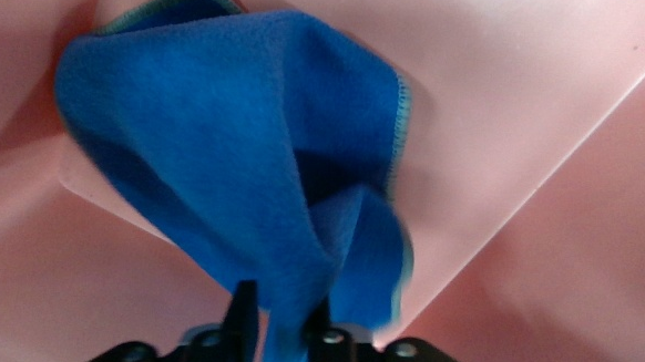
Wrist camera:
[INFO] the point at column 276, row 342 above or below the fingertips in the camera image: below
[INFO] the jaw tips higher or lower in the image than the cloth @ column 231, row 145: lower
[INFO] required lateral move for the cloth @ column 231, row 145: left
